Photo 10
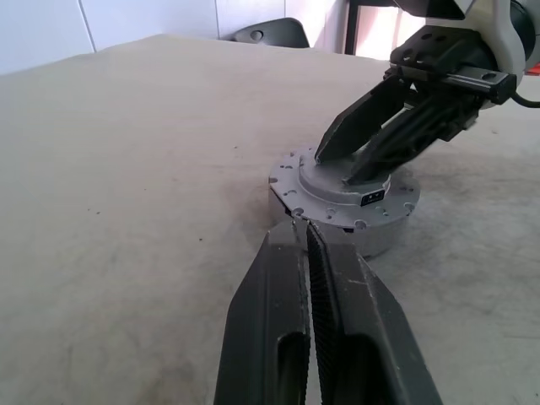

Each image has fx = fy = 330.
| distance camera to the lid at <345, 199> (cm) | 19.4 |
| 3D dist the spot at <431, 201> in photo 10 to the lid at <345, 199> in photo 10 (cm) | 9.5 |
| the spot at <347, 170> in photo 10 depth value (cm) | 21.2 |
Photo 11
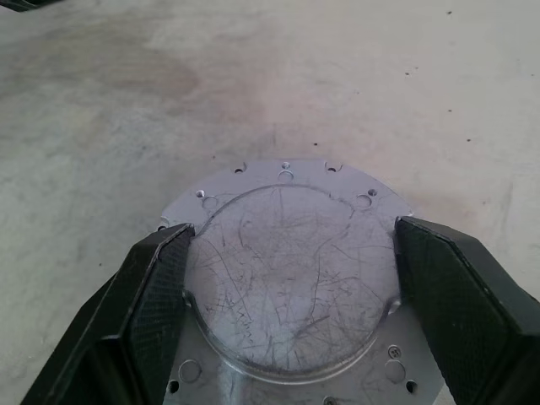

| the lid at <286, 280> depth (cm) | 9.2 |
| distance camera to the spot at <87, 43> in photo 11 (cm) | 23.4 |
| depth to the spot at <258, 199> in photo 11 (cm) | 11.0 |
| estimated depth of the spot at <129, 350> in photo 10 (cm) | 15.7 |
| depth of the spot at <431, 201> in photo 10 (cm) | 24.9 |
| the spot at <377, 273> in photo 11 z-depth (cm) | 9.2 |
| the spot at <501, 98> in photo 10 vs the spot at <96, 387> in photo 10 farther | spot at <501, 98> in photo 10 |
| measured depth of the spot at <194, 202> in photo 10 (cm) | 25.1 |
